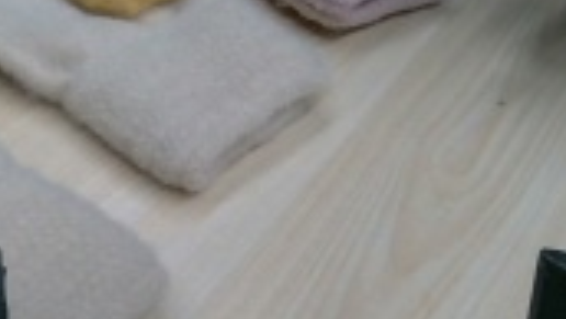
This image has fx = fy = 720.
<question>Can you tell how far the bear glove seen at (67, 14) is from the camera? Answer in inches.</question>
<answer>Approximately 9.2 inches.</answer>
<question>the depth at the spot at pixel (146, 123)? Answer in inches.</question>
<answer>8.0 inches from the camera.</answer>
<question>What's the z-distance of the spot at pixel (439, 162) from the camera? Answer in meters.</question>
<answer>It's about 0.243 meters away.</answer>
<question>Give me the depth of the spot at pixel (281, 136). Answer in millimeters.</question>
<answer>Somewhere near 235 millimeters.</answer>
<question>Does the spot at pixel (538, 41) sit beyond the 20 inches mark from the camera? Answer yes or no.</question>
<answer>no</answer>
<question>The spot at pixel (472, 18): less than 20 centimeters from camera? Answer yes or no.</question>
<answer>no</answer>
